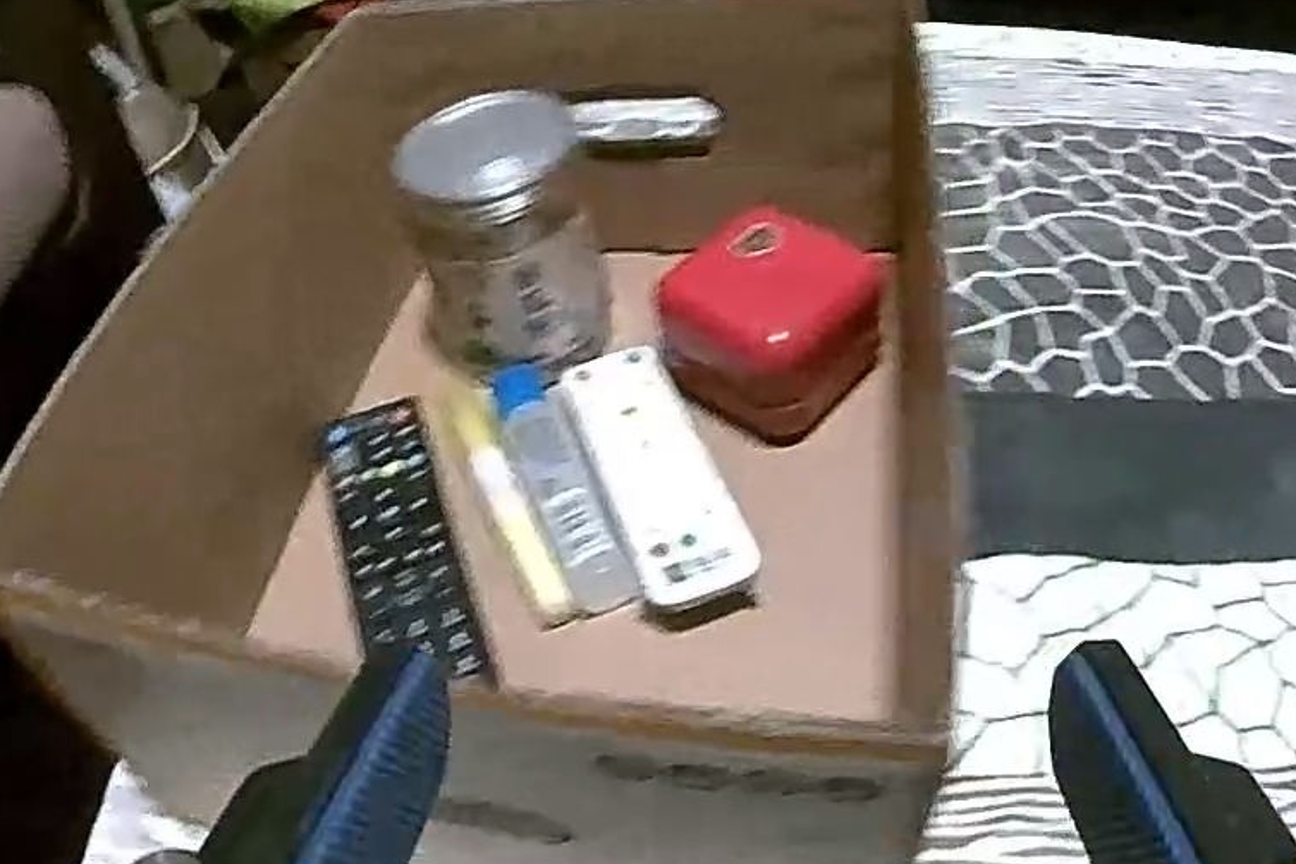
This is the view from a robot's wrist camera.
Query: To drag a cursor across this photo from the white remote located at column 671, row 493 to the black remote located at column 408, row 536, which way would you move the mouse, left or right?
Result: left
Query: To push the black remote located at column 408, row 536 away from the white remote located at column 671, row 493, should I put my hand on the right or left side of the black remote located at column 408, row 536, as seen from the camera?
Result: right
Query: If an object at the centre and the cardboard box located at column 189, row 287 were listed from right to left, would the cardboard box located at column 189, row 287 be listed after or before the centre object?
Result: after
